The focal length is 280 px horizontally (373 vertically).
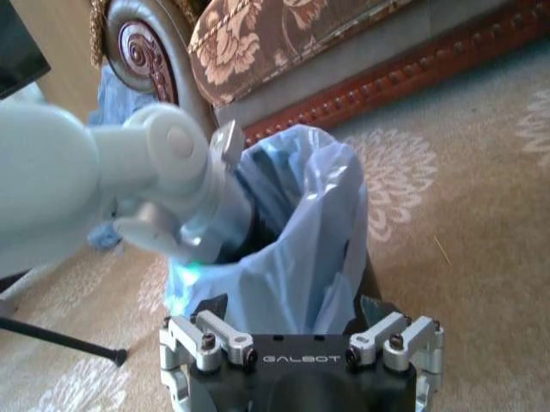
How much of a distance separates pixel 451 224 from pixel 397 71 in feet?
1.25

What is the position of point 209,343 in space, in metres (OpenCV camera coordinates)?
(-0.031, 0.045, 0.126)

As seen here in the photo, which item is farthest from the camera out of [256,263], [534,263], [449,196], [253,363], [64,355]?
[64,355]

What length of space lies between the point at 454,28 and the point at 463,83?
180 mm

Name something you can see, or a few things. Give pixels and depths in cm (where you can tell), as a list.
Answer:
- garbage bag (296, 241): 25.5 cm
- trash bin (368, 274)
- sofa (284, 35): 71.7 cm

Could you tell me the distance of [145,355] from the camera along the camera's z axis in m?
0.68

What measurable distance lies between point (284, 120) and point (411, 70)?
1.224 feet

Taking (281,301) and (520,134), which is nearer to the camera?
(281,301)

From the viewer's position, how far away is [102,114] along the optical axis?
145.6cm

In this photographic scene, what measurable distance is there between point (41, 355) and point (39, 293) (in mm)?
576

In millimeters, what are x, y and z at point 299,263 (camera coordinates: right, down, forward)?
(20, 35, 254)

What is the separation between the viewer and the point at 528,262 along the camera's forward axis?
0.42 m

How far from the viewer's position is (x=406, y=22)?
710mm

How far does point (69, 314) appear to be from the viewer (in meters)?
1.04

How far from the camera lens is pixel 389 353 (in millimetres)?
125

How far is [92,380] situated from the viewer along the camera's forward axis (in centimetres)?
70.2

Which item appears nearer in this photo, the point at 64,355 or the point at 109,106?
the point at 64,355

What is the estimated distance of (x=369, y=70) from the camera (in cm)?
78.5
